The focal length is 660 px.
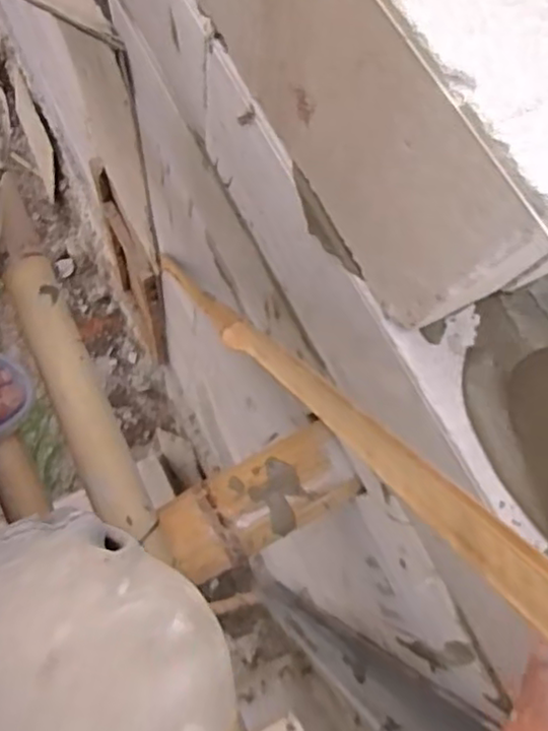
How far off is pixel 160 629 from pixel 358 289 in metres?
0.304

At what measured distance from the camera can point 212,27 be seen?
51.1 centimetres

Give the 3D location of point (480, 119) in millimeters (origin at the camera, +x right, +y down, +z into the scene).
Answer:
(85, -107, 289)

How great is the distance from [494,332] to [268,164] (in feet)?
0.702

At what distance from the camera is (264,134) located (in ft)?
1.673

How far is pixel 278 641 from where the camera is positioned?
7.989 feet

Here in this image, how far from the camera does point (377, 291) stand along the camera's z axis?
477mm

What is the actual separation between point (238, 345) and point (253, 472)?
149 mm

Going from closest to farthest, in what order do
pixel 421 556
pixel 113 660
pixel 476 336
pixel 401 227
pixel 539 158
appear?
pixel 113 660
pixel 539 158
pixel 401 227
pixel 476 336
pixel 421 556

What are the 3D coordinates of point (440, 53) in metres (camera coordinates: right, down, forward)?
(0.072, -0.140, 0.294)

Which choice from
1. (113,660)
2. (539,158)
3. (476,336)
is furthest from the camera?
(476,336)

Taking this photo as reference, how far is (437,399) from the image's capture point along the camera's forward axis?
1.570 ft

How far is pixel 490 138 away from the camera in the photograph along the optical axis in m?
0.289

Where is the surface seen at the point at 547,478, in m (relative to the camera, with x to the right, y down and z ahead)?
(0.159, 0.063, 0.448)

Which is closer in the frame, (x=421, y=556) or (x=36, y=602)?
(x=36, y=602)

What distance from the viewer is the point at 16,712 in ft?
0.715

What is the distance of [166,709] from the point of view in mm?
237

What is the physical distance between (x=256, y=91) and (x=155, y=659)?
0.409 m

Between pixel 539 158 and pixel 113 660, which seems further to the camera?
pixel 539 158

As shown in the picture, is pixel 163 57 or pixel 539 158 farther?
pixel 163 57

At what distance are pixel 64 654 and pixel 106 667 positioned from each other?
0.048ft

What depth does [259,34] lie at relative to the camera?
17.50 inches

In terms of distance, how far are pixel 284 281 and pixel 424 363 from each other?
0.218m
